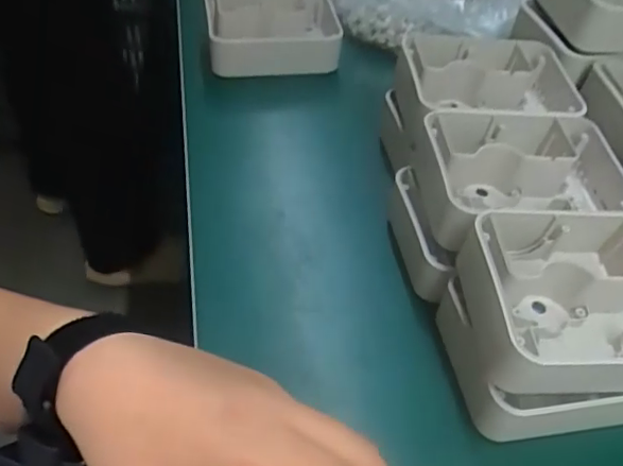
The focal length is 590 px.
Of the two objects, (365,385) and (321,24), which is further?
(321,24)

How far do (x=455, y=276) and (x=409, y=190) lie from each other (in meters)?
0.086

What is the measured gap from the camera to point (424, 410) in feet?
1.222

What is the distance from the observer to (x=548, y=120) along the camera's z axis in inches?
16.43

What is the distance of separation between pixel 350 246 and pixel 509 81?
18.2 centimetres

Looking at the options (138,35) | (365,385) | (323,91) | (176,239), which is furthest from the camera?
(176,239)

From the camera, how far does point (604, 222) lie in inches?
14.34

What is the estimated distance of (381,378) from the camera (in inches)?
15.12

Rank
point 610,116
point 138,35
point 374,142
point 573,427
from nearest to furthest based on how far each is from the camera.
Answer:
point 573,427
point 610,116
point 374,142
point 138,35

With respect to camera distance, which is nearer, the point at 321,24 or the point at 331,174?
the point at 331,174

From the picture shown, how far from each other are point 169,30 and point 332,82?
0.695 meters

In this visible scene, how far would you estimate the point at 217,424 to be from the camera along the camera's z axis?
232 mm

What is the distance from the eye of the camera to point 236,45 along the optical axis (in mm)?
535

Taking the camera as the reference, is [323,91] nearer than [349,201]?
No

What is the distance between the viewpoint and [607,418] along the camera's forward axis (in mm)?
343

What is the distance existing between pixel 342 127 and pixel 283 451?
35.0 centimetres

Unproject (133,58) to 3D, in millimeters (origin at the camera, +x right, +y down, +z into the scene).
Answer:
(-384, -375, 1264)

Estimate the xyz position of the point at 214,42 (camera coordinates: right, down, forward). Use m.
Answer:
(-0.088, -0.173, 0.534)

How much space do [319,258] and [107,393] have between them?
0.211 m

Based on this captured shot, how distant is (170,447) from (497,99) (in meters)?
0.372

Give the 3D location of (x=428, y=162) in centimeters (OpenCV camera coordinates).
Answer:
(8.2, -5.0, 41.9)

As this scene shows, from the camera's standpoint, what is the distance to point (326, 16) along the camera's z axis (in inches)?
22.97

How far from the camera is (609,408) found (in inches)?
13.07
